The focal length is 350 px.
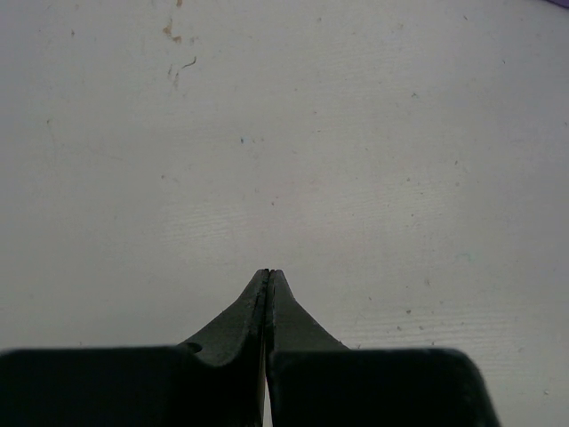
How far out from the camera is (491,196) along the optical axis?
29.4 cm

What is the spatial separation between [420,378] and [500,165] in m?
0.320

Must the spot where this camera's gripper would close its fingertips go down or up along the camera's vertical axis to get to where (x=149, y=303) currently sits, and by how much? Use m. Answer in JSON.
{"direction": "down", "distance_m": 0.050}

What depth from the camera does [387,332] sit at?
284 mm

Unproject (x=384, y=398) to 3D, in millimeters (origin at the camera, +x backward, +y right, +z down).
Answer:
(-31, 8, 16)

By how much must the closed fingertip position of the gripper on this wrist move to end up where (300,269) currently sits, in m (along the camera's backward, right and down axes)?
(-0.145, 0.017, 0.020)

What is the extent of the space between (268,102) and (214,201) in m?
0.101

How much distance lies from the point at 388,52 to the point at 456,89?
6.9 centimetres

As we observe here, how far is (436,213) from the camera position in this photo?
0.294m

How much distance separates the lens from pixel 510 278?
0.285m

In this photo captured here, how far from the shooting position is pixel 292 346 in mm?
73

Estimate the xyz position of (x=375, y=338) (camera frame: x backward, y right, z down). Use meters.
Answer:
(-0.284, 0.070, 0.100)

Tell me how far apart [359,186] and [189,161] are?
15.2cm

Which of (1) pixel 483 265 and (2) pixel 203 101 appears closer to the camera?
(1) pixel 483 265

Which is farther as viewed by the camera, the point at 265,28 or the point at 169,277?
the point at 265,28

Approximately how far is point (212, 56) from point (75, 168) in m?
0.163

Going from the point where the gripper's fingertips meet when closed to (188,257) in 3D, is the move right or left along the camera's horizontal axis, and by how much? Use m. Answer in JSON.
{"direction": "left", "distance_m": 0.080}

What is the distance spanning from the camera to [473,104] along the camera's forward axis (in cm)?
30.4

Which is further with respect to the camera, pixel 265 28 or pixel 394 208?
pixel 265 28

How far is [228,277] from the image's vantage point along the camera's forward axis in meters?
0.295

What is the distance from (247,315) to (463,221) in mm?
255

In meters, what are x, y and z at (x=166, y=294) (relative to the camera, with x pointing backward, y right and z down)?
(-0.296, -0.106, 0.067)

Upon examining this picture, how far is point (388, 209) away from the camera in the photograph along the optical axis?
0.296 m

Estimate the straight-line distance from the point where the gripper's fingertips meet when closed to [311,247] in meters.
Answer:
0.149

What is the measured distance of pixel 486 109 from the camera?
0.993ft
